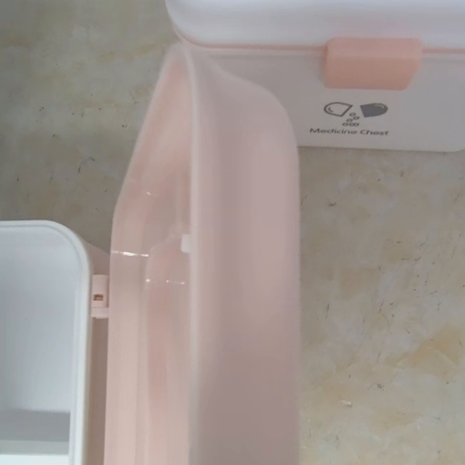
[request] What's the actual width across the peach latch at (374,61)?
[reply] 1.0 inches.
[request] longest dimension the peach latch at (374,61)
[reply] 1.8 inches.
